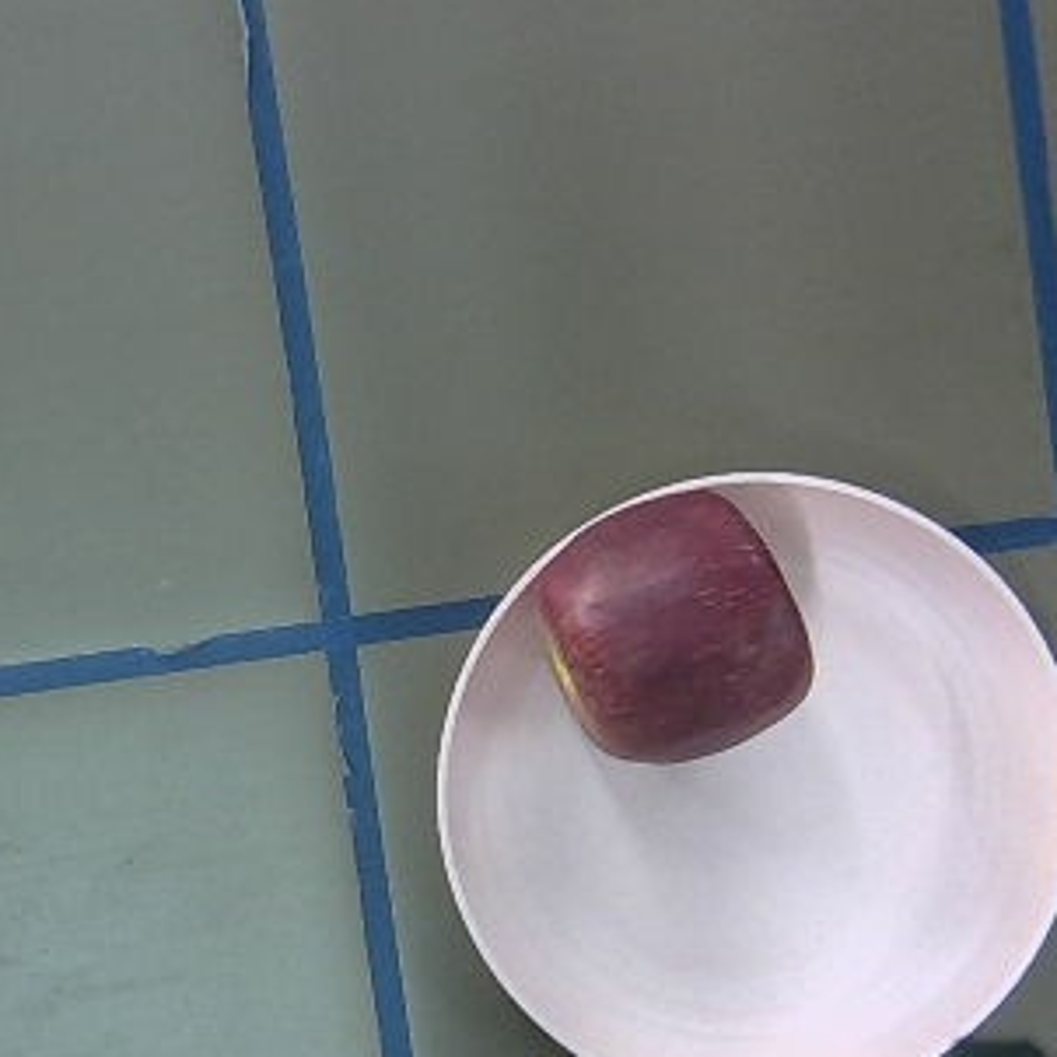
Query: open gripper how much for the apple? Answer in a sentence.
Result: That'd be about 0.067 m.
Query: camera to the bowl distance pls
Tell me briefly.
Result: Depth: 0.524 m.
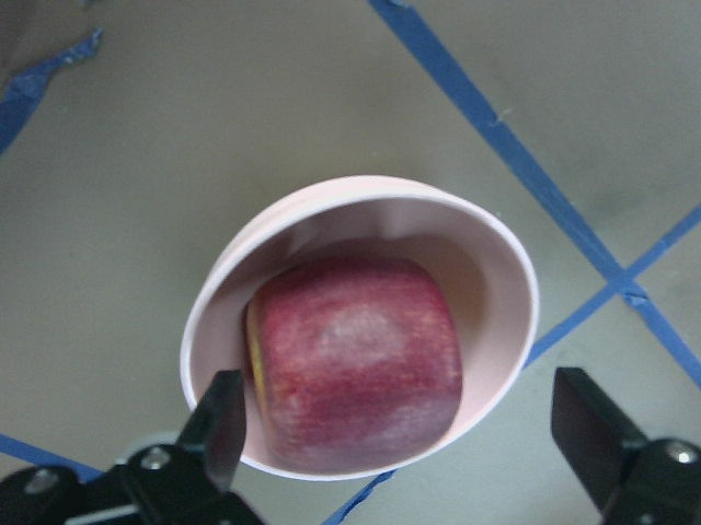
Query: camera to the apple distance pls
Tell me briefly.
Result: Depth: 0.160 m.
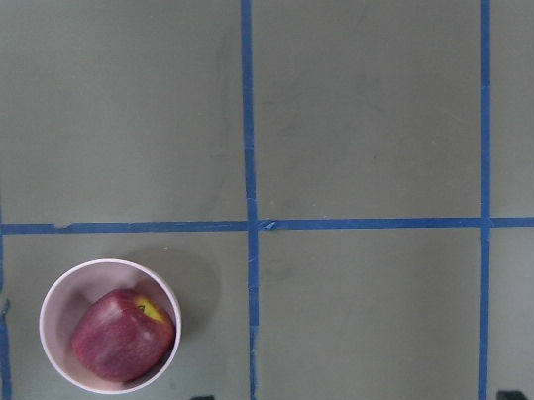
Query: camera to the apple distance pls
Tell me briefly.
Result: Depth: 0.373 m.
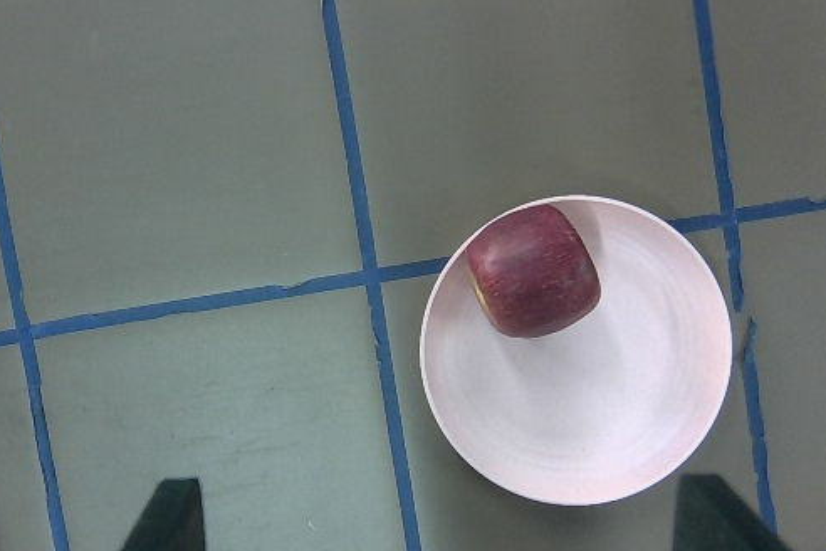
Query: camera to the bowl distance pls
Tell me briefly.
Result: Depth: 0.519 m.
